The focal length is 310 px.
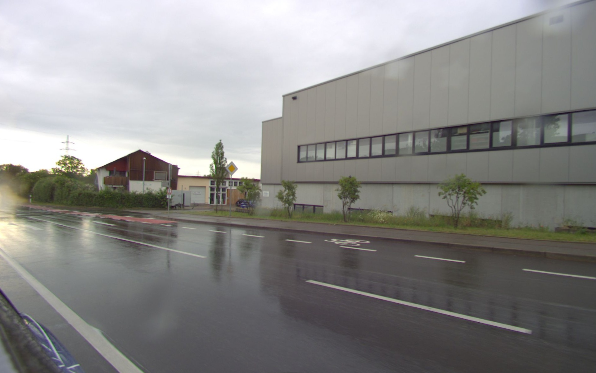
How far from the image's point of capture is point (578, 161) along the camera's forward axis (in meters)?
12.7

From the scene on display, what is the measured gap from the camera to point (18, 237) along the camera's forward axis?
10.1m

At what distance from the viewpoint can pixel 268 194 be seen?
3679 cm

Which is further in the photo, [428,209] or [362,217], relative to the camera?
[428,209]

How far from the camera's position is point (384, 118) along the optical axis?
19565 mm

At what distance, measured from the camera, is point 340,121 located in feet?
72.6

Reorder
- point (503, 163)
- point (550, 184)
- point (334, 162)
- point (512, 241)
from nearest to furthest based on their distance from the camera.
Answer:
1. point (512, 241)
2. point (550, 184)
3. point (503, 163)
4. point (334, 162)

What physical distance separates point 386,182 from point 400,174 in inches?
41.5

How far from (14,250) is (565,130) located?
19.9 meters

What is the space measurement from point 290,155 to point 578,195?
18215 mm

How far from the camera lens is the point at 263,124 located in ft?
124

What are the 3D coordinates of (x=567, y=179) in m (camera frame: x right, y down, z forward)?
(11.48, -0.26, 12.98)

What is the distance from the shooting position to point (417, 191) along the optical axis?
1797 cm

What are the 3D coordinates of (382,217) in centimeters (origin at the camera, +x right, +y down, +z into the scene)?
(422, 147, 1466)

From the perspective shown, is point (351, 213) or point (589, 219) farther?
point (351, 213)

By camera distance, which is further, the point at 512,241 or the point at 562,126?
the point at 562,126

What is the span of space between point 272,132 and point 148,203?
711 inches

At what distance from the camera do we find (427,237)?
8945mm

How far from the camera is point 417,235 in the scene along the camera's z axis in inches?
381

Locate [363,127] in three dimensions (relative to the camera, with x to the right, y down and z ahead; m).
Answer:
(4.69, -3.76, 20.81)

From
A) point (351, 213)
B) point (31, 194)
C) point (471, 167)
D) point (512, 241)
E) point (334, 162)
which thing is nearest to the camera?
point (512, 241)

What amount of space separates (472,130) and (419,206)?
478cm

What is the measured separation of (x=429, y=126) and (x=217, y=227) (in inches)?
496
